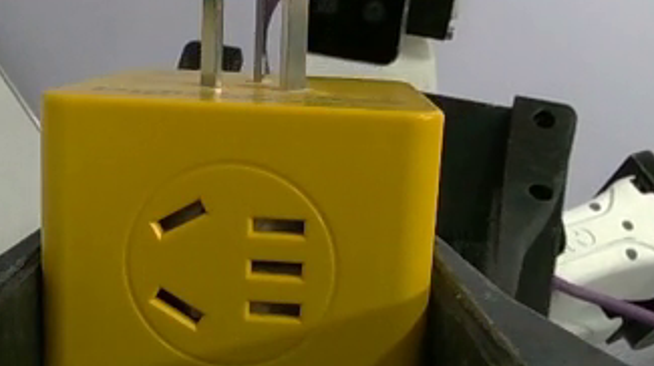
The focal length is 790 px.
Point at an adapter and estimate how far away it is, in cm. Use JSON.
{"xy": [240, 222], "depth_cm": 11.2}
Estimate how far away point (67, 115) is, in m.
0.111
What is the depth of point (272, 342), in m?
0.115
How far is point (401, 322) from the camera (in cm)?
11.4
